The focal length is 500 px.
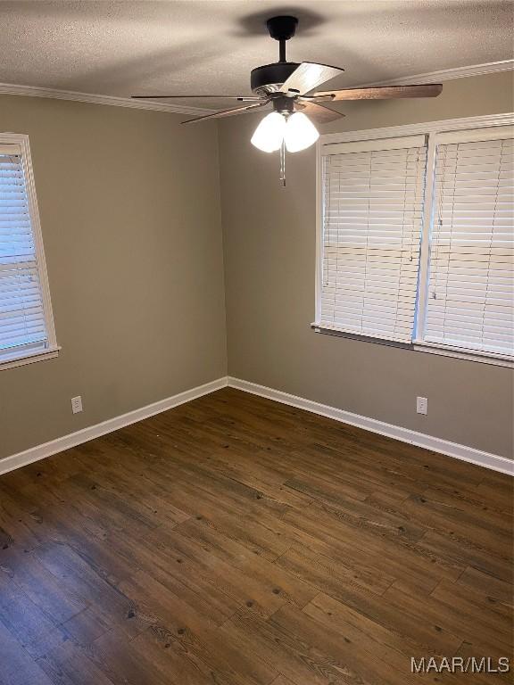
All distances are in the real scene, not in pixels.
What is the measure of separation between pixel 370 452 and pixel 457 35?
100.0 inches

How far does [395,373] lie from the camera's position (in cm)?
361

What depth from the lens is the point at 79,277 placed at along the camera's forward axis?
356cm

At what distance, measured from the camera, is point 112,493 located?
10.3 ft

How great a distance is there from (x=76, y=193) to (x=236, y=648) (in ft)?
9.62

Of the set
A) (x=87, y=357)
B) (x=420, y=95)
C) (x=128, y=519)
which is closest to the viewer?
(x=420, y=95)

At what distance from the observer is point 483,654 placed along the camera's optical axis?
2.00 meters

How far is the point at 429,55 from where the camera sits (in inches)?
99.7

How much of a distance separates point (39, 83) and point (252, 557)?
297 centimetres

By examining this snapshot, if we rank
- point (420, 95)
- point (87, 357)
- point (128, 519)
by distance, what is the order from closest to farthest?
1. point (420, 95)
2. point (128, 519)
3. point (87, 357)

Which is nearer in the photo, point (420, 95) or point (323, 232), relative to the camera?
point (420, 95)

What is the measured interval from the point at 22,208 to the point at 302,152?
2.00 m

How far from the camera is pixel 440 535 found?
8.84ft

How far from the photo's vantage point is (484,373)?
319 centimetres

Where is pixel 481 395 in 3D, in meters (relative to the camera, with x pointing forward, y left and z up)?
(3.23, -1.46, -0.35)

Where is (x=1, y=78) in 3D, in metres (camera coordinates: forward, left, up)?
(2.82, 1.45, 1.50)

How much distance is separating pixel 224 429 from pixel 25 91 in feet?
8.82

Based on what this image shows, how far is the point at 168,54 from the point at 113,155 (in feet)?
4.39

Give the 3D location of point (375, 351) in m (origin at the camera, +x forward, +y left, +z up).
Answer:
(3.68, -0.88, -0.07)

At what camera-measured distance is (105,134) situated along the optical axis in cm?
352

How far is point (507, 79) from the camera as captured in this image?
2773 mm

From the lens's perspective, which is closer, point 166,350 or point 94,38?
point 94,38

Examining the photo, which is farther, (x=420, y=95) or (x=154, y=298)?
(x=154, y=298)
